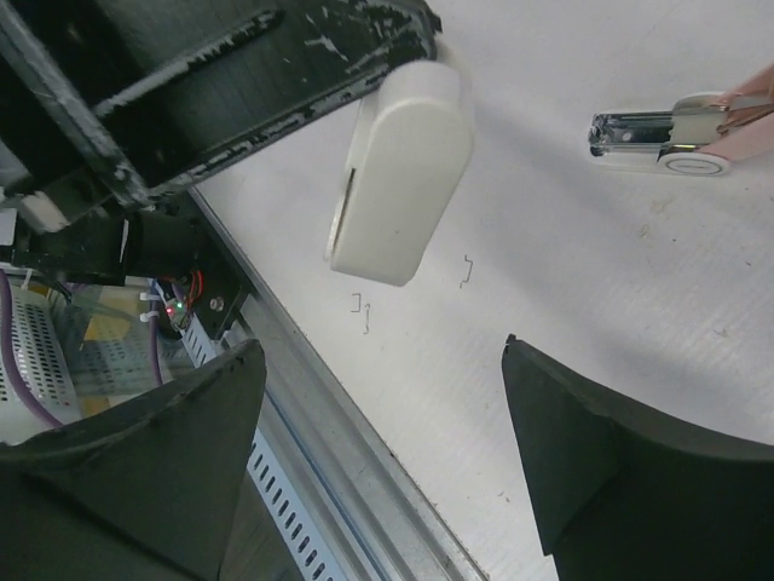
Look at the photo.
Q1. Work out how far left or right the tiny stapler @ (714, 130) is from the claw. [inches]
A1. Right 5.1 inches.

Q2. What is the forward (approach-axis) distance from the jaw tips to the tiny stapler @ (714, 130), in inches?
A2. About 3.4 inches.

